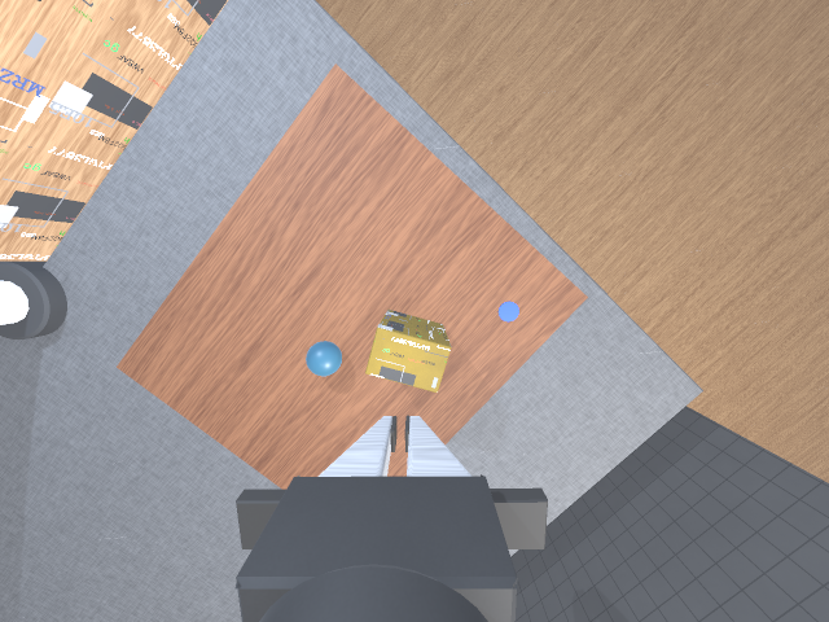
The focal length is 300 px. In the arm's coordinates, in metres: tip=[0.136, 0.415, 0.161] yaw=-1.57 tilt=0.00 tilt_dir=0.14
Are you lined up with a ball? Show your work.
Ball: at (324, 358)
Where the gripper would land: (408, 359)
Offset right in the picture: about -0.093 m
Offset up in the picture: about -0.018 m
Picture right, in the arm's axes = (cos(yaw), sin(yaw)) = (cos(-1.57), sin(-1.57)) = (0.001, -1.000)
Picture up, in the arm's axes = (-sin(yaw), cos(yaw)) = (1.000, 0.001)
Move = offset right * picture right + offset up * picture up = -0.093 * (0.001, -1.000) + (-0.018) * (1.000, 0.001) = (-0.018, 0.093) m
Target = tip + move = (0.136, 0.415) + (-0.018, 0.093) = (0.118, 0.508) m
Distance to move = sqrt((-0.018)^2 + 0.093^2) = 0.095 m
Lined up (within 0.02 m)? 0.095 >= 0.02, so no
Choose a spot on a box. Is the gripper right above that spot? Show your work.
Box: at (409, 351)
Where the gripper would land: (408, 359)
Offset right in the picture: about 0.001 m
Offset up in the picture: about 0.007 m
Picture right, in the arm's axes = (cos(yaw), sin(yaw)) = (cos(-1.57), sin(-1.57)) = (0.001, -1.000)
Picture up, in the arm's axes = (-sin(yaw), cos(yaw)) = (1.000, 0.001)
Move = offset right * picture right + offset up * picture up = 0.001 * (0.001, -1.000) + 0.007 * (1.000, 0.001) = (0.007, -0.001) m
Target = tip + move = (0.136, 0.415) + (0.007, -0.001) = (0.143, 0.414) m
Distance to move = sqrt(0.007^2 + (-0.001)^2) = 0.007 m
Lined up (within 0.02 m)? 0.007 < 0.02, so yes
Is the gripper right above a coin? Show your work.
Coin: at (508, 311)
Where the gripper would land: (408, 359)
Offset right in the picture: about 0.114 m
Offset up in the picture: about 0.025 m
Picture right, in the arm's axes = (cos(yaw), sin(yaw)) = (cos(-1.57), sin(-1.57)) = (0.001, -1.000)
Picture up, in the arm's axes = (-sin(yaw), cos(yaw)) = (1.000, 0.001)
Move = offset right * picture right + offset up * picture up = 0.114 * (0.001, -1.000) + 0.025 * (1.000, 0.001) = (0.025, -0.114) m
Target = tip + move = (0.136, 0.415) + (0.025, -0.114) = (0.161, 0.301) m
Distance to move = sqrt(0.025^2 + (-0.114)^2) = 0.117 m
Lined up (within 0.02 m)? 0.117 >= 0.02, so no
